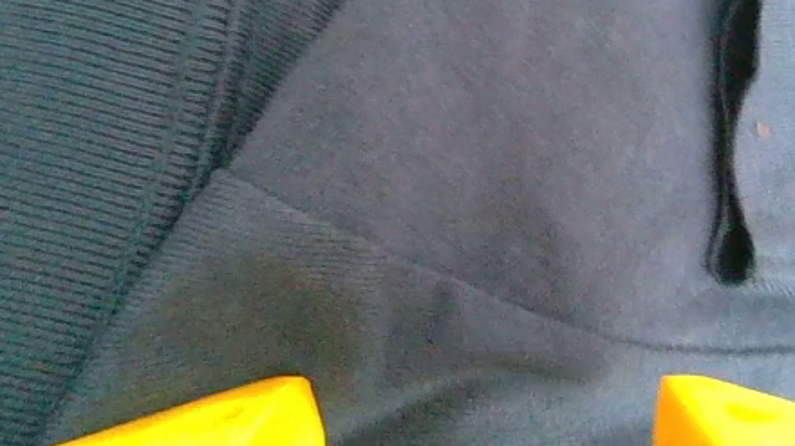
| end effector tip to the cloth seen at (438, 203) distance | 0.03 meters |
